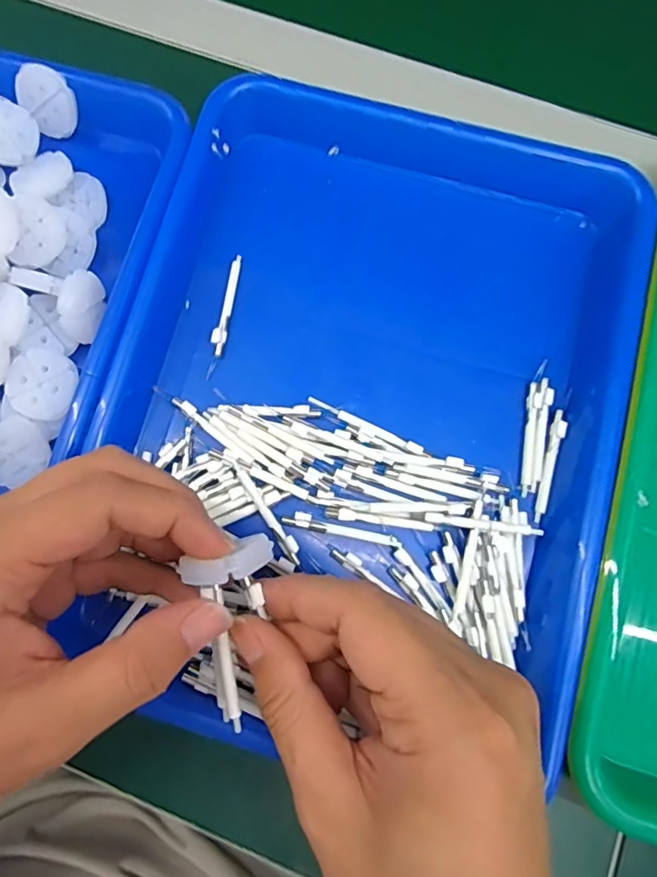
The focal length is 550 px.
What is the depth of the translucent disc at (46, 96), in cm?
31.6
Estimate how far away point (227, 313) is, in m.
0.302
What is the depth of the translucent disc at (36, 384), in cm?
28.6
